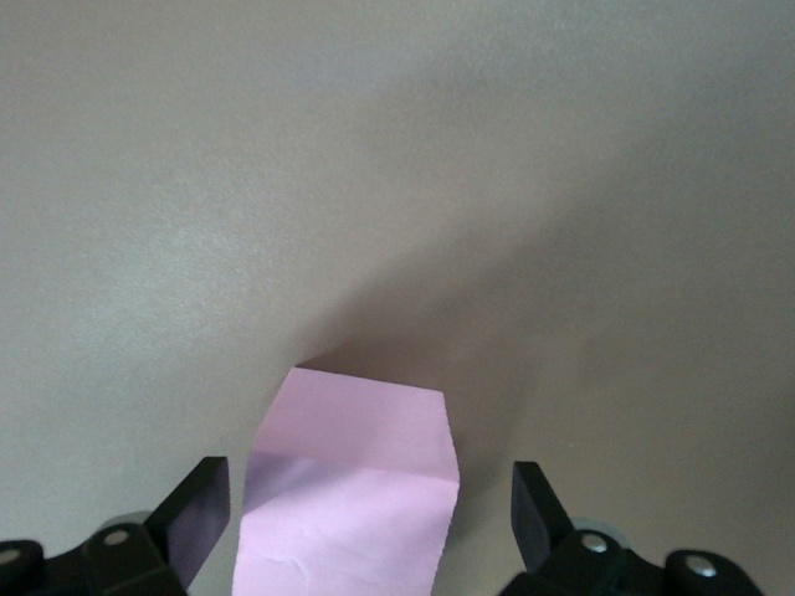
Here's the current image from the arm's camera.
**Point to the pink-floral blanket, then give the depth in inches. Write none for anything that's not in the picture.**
none

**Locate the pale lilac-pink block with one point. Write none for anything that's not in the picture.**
(355, 497)

